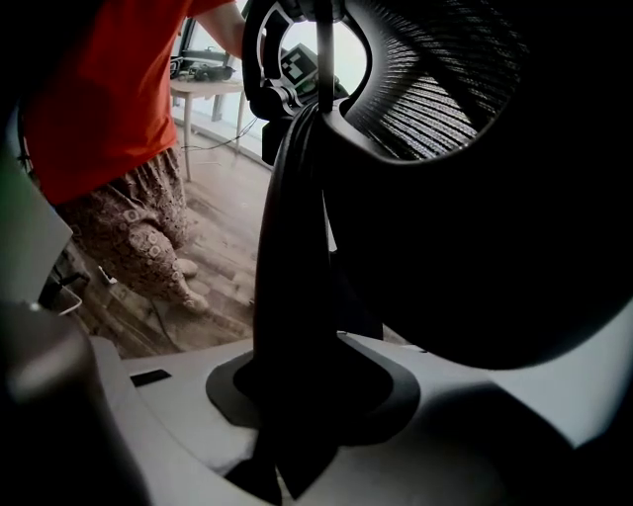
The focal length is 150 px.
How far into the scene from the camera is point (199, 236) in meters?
0.846

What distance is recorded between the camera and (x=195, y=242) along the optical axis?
0.816 metres

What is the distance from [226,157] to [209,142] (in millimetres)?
383

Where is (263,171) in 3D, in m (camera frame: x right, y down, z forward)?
(-0.586, -0.885, 1.460)

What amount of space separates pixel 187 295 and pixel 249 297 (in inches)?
14.52

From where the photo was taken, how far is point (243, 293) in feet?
2.816

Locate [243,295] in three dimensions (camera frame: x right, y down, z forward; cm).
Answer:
(-45.6, 26.4, 85.4)

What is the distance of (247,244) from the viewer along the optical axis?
1015 mm

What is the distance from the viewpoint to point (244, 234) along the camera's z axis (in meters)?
1.033

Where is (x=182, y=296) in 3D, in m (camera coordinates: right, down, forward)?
(-0.746, 0.246, 0.642)

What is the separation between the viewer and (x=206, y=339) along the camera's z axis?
634 millimetres

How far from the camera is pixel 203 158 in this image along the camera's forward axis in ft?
3.668

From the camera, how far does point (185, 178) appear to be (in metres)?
0.941

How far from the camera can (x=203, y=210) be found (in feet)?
3.064

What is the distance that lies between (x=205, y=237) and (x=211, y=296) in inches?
15.89

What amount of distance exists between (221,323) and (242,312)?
0.141 metres
